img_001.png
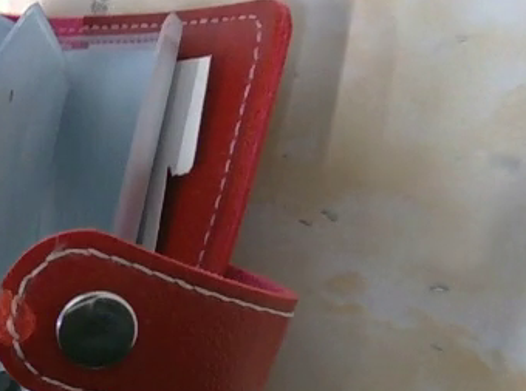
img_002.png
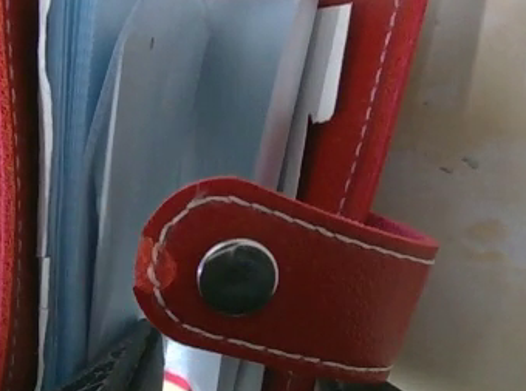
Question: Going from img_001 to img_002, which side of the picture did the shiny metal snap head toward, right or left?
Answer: right

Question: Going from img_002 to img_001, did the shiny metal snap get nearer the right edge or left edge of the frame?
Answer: left edge

